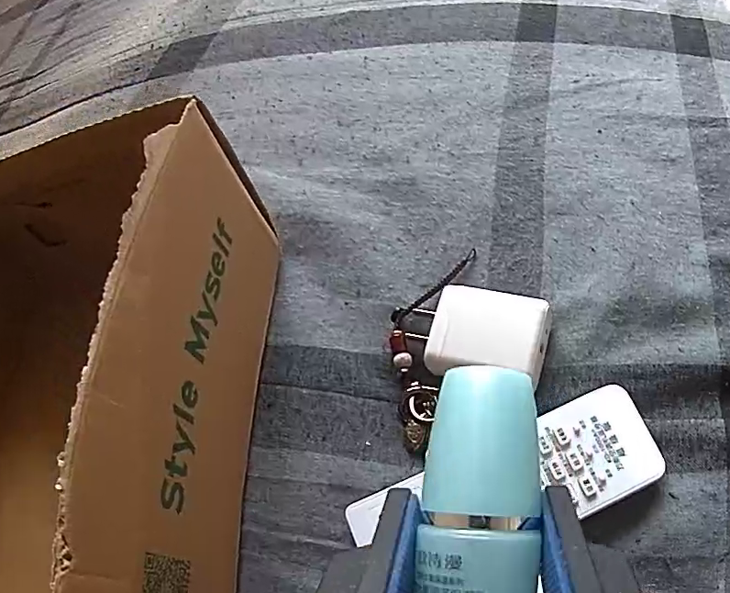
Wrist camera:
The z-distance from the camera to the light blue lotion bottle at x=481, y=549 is 9.5 centimetres.
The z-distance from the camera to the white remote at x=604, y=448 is 21.1 centimetres.
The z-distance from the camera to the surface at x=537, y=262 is 27.9 centimetres.
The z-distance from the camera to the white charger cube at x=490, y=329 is 24.6 centimetres.
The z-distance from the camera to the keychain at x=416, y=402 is 26.4 centimetres.
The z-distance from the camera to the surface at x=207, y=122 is 24.1 centimetres.
